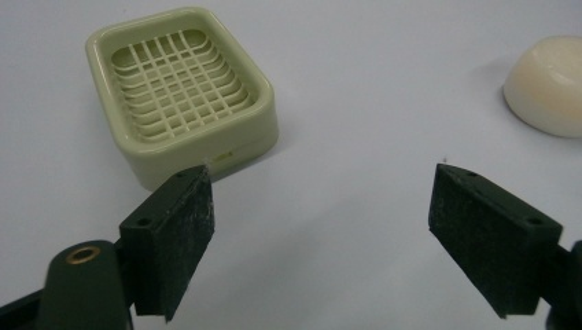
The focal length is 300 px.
> I'd like the distance from the camera to the dish at (183, 90). Measure in inches. Roughly is fine. Write numbers in words.
Seven inches.
> Is the distance from the camera to the spot at pixel (494, 88) greater than the distance to the spot at pixel (533, 190)?
Yes.
> Please report the distance between the lens and the spot at pixel (404, 316). Measure in inches. Roughly is fine. Write numbers in words.
Five inches.
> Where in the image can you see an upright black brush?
No upright black brush in view.
